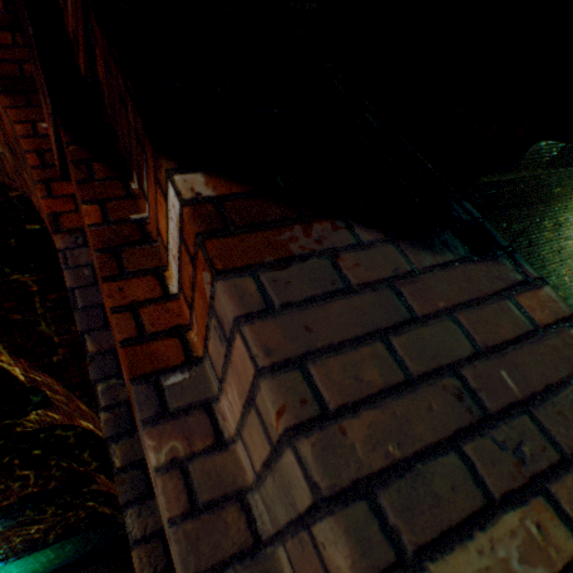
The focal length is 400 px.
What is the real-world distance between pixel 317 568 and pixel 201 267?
498 millimetres

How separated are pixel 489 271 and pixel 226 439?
2.06 ft

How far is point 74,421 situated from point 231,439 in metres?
7.12

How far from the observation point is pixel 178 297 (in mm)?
965

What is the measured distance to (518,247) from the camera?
951 cm

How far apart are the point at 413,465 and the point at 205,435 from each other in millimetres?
412

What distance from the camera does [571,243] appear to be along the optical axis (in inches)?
411

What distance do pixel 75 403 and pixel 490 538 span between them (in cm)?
642

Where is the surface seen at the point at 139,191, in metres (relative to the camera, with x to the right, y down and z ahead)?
(-0.42, -0.27, 1.15)

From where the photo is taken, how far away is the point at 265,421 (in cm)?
59

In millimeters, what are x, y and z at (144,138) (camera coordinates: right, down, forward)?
(-327, -339, 925)

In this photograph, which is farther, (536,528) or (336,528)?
(536,528)

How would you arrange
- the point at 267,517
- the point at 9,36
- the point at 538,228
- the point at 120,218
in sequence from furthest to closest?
the point at 538,228 → the point at 9,36 → the point at 120,218 → the point at 267,517

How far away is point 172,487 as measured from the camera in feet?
2.31

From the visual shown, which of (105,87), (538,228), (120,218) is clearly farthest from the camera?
(538,228)

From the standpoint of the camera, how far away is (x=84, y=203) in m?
1.09

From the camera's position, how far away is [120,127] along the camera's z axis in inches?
47.2

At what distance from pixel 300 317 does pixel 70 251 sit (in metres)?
1.16

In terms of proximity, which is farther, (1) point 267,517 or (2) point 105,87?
(2) point 105,87

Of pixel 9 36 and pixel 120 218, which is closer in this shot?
pixel 120 218

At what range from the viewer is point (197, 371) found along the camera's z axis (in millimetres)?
855

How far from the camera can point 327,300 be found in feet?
2.24

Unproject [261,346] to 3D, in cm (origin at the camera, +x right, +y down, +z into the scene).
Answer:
(-4, 9, 60)
